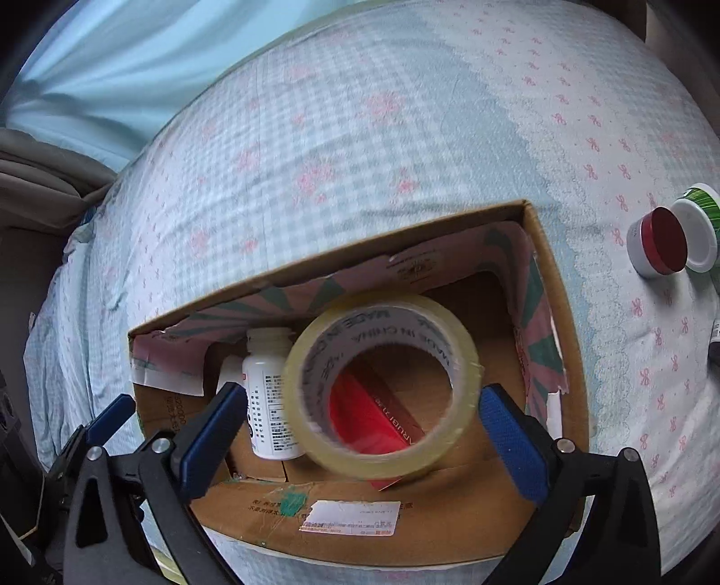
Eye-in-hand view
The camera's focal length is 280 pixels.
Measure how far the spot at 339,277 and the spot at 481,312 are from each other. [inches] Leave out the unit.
4.2

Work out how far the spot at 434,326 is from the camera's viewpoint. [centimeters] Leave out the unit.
13.3

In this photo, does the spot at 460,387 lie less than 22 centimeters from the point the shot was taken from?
Yep.

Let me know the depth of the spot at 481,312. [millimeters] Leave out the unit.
176

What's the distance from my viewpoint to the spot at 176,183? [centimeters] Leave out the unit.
32.6

